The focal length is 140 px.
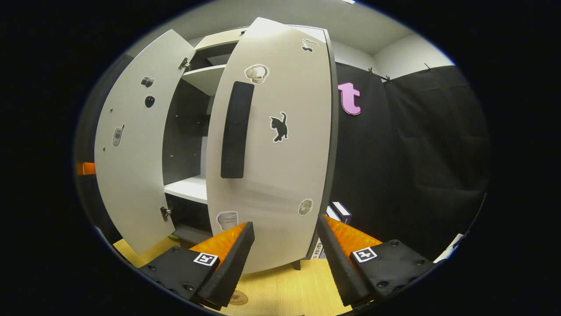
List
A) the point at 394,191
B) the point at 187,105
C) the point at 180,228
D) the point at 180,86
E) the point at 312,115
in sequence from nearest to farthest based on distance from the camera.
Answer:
the point at 312,115
the point at 180,86
the point at 180,228
the point at 187,105
the point at 394,191

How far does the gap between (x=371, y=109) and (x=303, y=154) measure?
945 millimetres

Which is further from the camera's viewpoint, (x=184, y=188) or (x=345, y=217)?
(x=345, y=217)

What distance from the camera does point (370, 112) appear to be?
0.832m

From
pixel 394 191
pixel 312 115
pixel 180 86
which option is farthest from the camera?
pixel 394 191

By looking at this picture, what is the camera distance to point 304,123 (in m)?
0.282

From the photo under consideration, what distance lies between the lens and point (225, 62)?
0.478 metres

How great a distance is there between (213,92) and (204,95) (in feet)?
0.162

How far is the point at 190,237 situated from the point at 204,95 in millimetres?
695

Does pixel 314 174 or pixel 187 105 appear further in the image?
pixel 187 105

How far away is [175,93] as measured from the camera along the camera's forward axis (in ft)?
1.059

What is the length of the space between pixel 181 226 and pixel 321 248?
57.2 cm

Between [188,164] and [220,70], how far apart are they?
0.435m

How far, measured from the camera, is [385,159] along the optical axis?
84.7 cm

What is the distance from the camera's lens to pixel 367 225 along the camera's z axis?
87.2 centimetres

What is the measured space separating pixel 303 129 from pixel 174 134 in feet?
1.421

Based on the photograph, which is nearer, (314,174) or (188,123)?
(314,174)

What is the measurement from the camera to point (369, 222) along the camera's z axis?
34.27 inches

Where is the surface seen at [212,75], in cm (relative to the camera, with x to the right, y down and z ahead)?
(-24.3, -34.9, 36.4)

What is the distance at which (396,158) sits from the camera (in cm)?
80.3

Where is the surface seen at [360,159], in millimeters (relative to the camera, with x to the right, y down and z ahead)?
(546, -19, 843)

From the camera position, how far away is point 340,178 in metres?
0.841

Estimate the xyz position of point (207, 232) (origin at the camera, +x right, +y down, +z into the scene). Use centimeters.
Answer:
(-27.6, 30.3, 40.9)
